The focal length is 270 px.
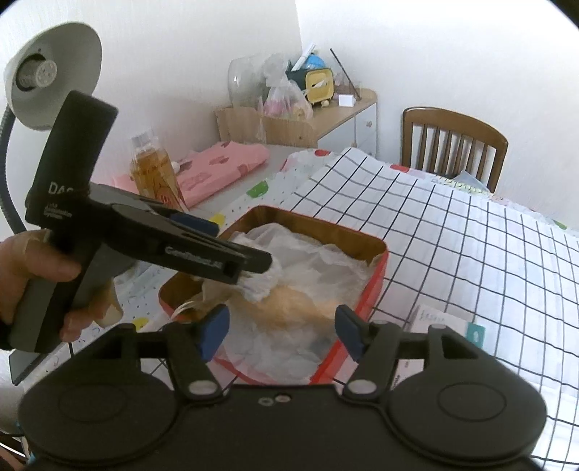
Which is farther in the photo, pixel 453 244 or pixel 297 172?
pixel 297 172

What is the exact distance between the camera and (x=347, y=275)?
0.253m

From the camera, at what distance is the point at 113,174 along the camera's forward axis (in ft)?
1.862

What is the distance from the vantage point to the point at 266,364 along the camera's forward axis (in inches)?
7.81

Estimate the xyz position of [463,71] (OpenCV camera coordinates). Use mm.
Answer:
(696, -677, 699)

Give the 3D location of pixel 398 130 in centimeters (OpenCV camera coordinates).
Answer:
(50.8, -51.6, 103.3)

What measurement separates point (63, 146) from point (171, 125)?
26.34 inches

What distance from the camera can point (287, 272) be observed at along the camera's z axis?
0.903 ft

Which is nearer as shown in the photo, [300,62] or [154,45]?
[154,45]

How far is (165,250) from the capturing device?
0.133 metres

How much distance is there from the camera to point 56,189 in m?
0.103

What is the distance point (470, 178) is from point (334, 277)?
2.999ft

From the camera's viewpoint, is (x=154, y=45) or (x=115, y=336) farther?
(x=154, y=45)

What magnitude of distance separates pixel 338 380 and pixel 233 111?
0.719 metres

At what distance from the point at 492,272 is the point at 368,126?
33.14 inches

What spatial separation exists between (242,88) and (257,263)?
0.673 m

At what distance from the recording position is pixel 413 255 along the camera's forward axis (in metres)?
0.334

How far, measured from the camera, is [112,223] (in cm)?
12.0

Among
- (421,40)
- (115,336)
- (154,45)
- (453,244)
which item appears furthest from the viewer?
(421,40)

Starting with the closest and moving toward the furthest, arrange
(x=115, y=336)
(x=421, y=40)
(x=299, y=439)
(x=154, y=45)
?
(x=299, y=439), (x=115, y=336), (x=154, y=45), (x=421, y=40)

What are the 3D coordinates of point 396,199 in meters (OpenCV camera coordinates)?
(0.193, -0.082, 0.428)

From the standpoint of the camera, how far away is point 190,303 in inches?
10.03

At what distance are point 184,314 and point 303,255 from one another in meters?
0.135
